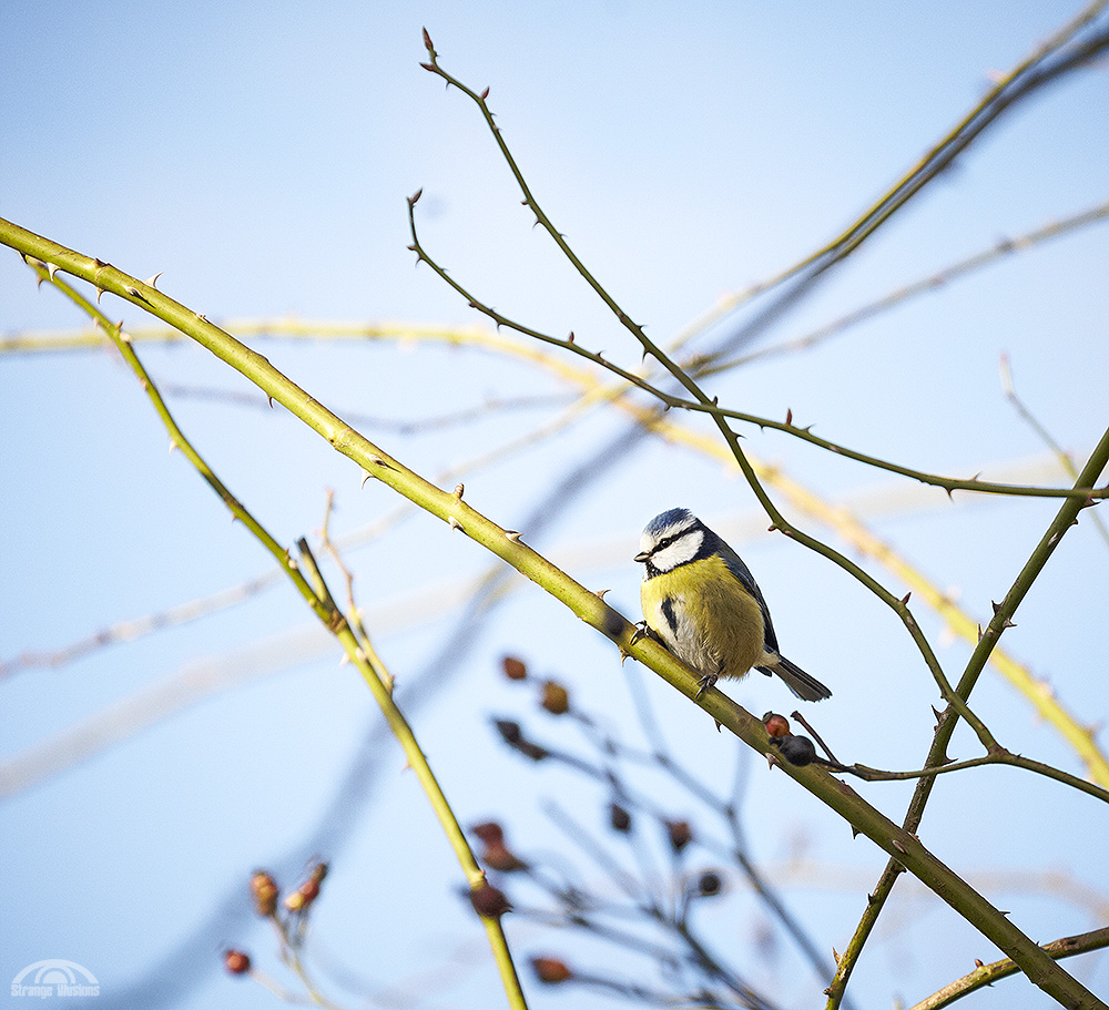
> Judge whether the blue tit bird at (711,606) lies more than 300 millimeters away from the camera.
yep
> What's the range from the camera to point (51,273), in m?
The camera is 0.395 meters from point (51,273).
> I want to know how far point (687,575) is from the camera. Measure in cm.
It's about 58.7 centimeters away.
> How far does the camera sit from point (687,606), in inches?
Looks like 22.6 inches.
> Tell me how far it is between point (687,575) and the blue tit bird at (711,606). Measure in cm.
Around 2.2 centimeters.
